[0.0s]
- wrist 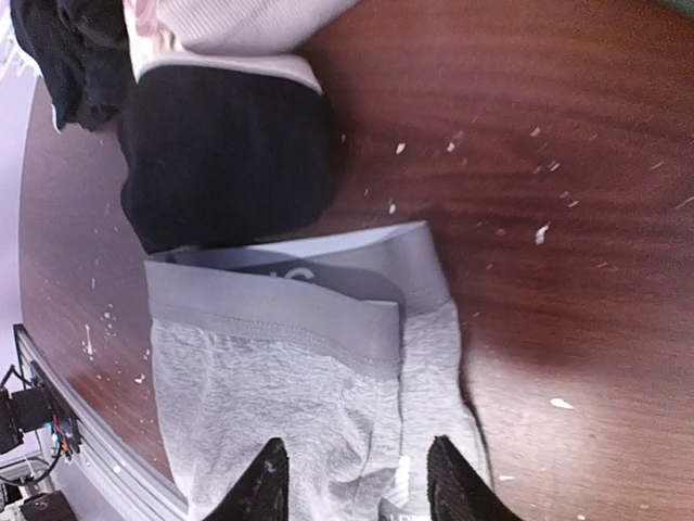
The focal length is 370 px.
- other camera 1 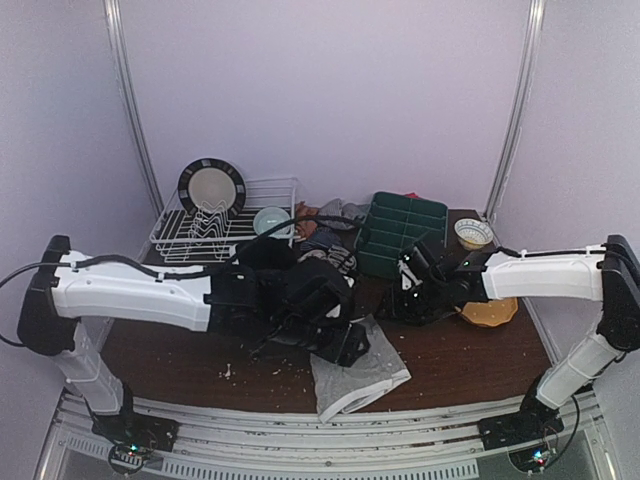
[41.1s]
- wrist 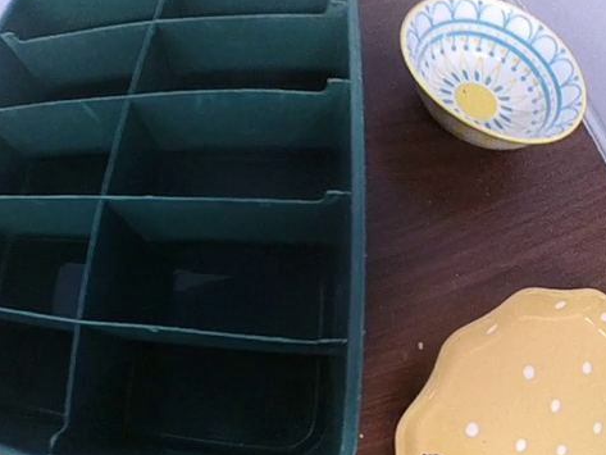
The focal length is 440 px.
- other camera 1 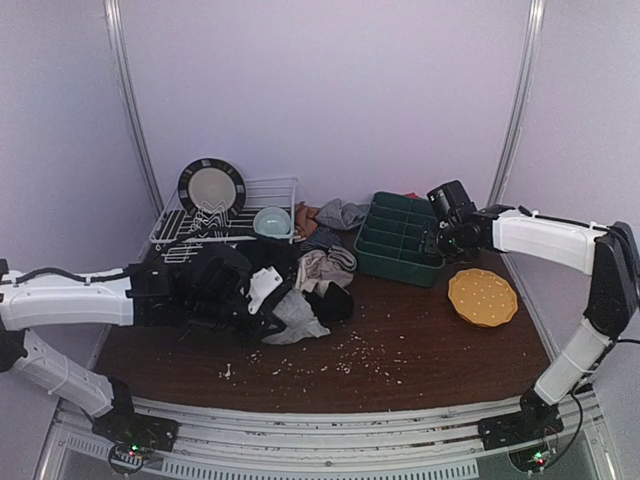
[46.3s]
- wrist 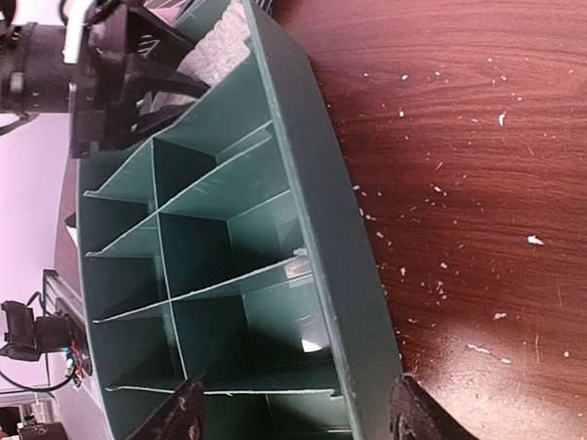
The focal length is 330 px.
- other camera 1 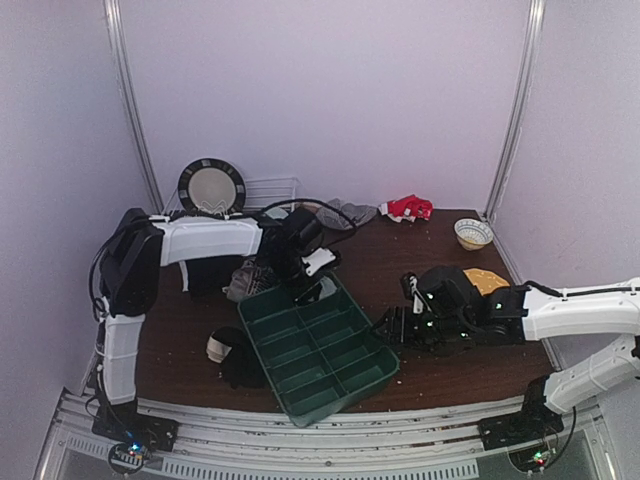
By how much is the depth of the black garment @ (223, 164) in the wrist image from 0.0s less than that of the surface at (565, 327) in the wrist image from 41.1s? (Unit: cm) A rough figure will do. 9 cm
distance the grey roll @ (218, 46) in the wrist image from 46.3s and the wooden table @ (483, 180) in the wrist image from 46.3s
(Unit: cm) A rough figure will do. approx. 18 cm
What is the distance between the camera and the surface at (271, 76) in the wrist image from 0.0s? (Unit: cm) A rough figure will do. approx. 13 cm
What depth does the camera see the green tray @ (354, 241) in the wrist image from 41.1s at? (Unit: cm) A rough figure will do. approx. 16 cm
